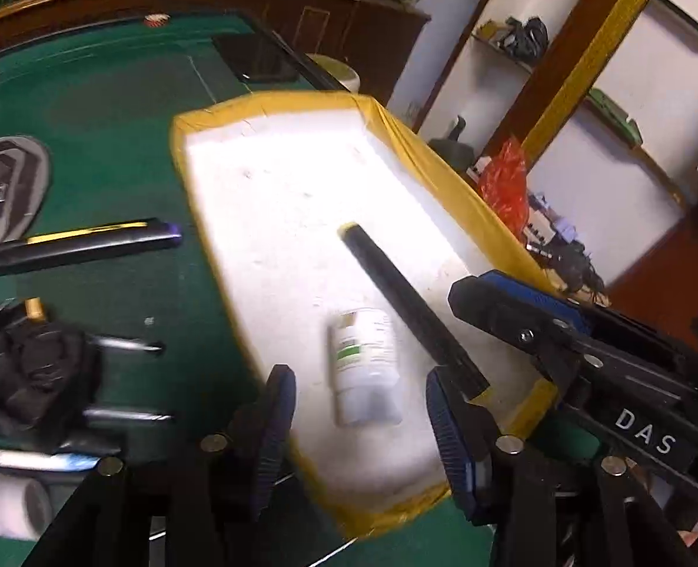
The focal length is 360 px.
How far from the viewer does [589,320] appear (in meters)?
0.142

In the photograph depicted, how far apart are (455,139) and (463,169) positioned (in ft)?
0.586

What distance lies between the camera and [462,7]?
3.659 feet

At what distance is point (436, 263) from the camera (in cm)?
25.9

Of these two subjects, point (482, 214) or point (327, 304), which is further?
point (482, 214)

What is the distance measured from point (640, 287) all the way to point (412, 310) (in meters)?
1.170

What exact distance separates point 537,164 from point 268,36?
102.3cm

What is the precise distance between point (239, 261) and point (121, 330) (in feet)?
0.276

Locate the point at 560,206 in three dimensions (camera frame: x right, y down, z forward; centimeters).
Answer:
(73.9, -26.8, 109.1)

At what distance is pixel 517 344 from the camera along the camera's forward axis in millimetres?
127

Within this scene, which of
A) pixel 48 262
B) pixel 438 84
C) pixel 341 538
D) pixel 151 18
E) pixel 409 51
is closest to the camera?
pixel 341 538

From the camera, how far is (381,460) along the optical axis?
0.171 meters

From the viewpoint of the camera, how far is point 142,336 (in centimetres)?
17.3

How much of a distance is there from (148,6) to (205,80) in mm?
946

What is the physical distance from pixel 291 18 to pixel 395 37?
0.457 meters

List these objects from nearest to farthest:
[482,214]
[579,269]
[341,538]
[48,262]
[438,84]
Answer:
1. [341,538]
2. [48,262]
3. [482,214]
4. [579,269]
5. [438,84]

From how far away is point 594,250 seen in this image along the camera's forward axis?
1.047m

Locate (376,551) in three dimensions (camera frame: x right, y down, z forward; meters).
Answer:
(0.013, 0.136, 0.146)

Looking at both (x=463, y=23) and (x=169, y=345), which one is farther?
(x=463, y=23)

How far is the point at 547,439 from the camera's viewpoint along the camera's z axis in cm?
21.0

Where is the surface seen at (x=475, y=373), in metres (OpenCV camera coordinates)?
(0.075, 0.054, 0.201)

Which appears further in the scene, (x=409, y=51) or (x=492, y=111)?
(x=409, y=51)

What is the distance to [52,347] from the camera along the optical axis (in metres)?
0.126
